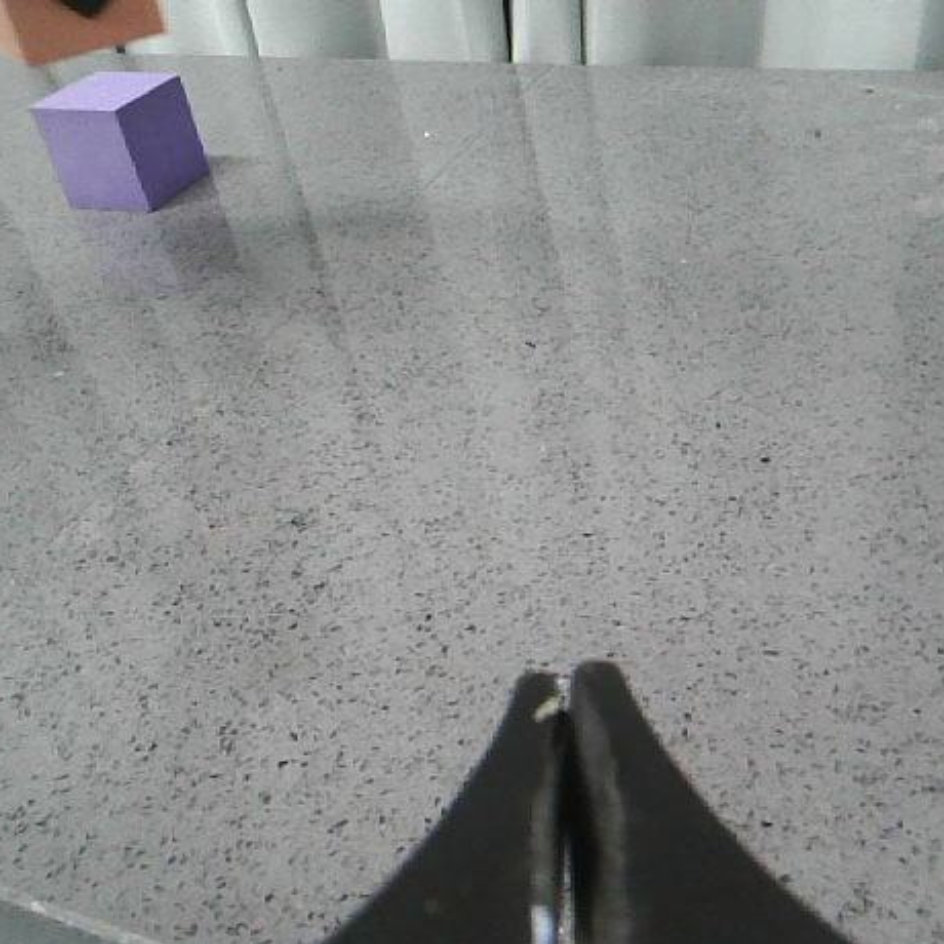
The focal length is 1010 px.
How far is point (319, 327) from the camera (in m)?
0.470
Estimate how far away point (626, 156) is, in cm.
59.3
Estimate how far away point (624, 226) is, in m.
0.524
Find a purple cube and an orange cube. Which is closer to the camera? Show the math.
Purple cube: at (115, 128), depth ≈ 56.0 cm
Orange cube: at (40, 31), depth ≈ 41.8 cm
Comparison: 41.8 < 56.0
Closer to the camera: orange cube
